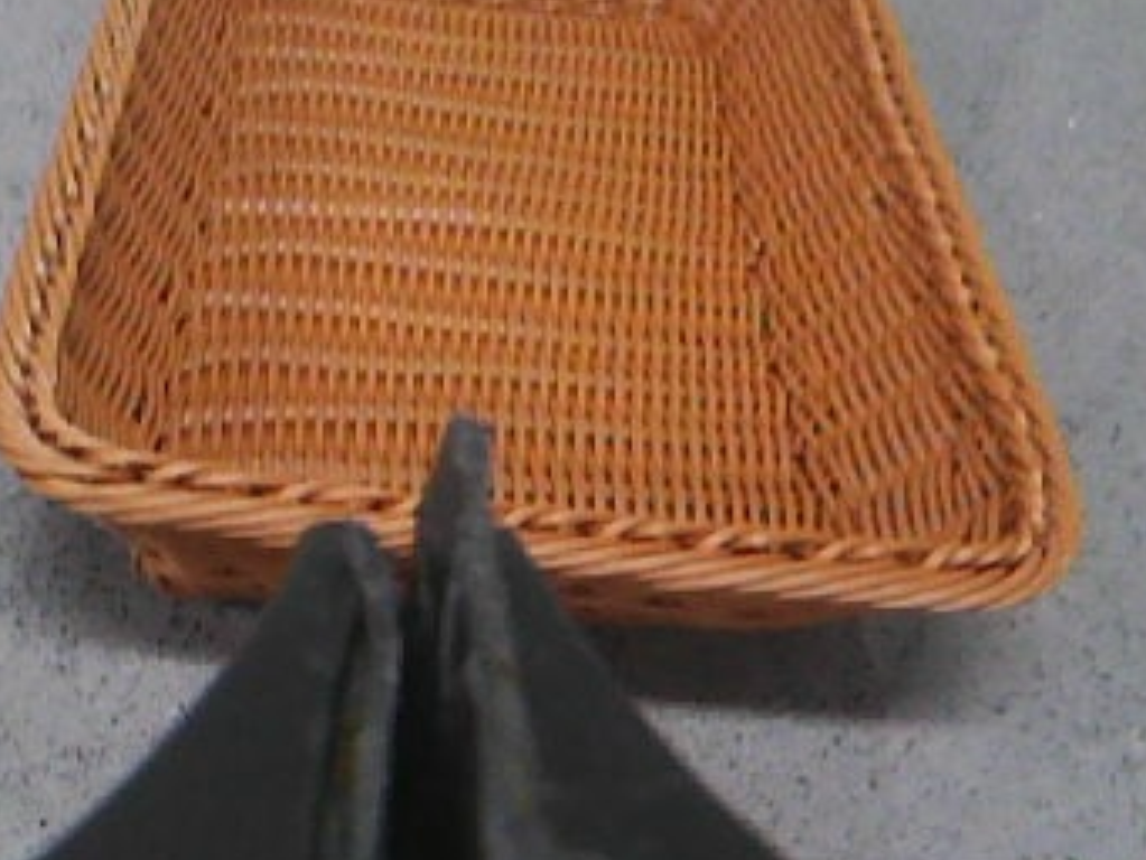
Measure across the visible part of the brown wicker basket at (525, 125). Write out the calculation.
Physical span ≈ 24.3 cm
Opposite edges: (41, 186), (977, 242)
Span in pixels = √((977 - 41)² + (242 - 186)²) = 938 px
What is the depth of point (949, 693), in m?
0.405
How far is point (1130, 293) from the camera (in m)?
0.542
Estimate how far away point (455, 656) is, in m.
0.095
